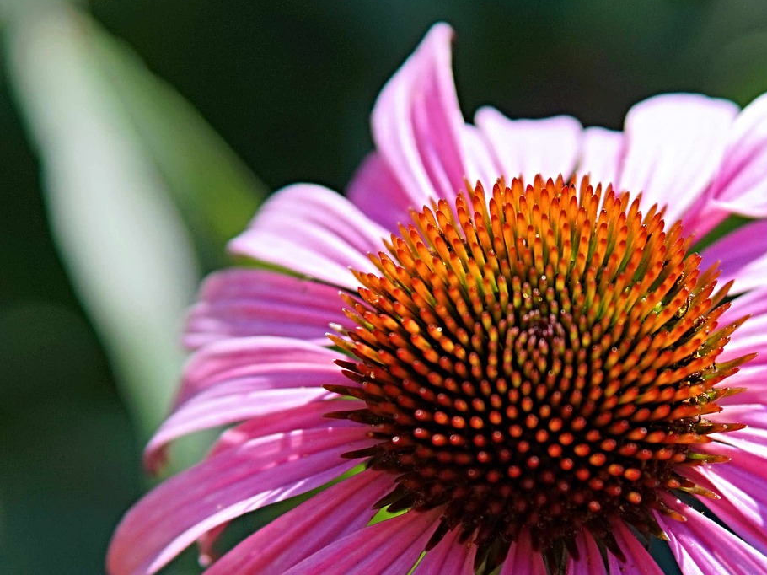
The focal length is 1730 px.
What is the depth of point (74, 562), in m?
0.224
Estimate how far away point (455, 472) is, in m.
0.154
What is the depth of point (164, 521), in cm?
15.9
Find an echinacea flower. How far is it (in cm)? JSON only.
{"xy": [567, 465], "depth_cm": 15.2}
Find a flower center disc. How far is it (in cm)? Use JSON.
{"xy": [536, 364], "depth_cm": 15.5}
